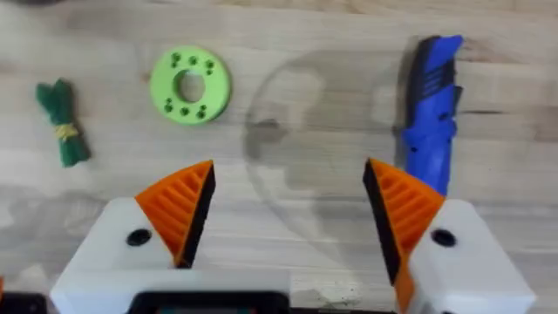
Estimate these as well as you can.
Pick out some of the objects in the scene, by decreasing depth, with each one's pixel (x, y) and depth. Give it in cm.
- green twist tie bundle: [57, 99]; 37.1 cm
- green plastic ring: [166, 75]; 36.1 cm
- blue utility knife: [432, 94]; 34.6 cm

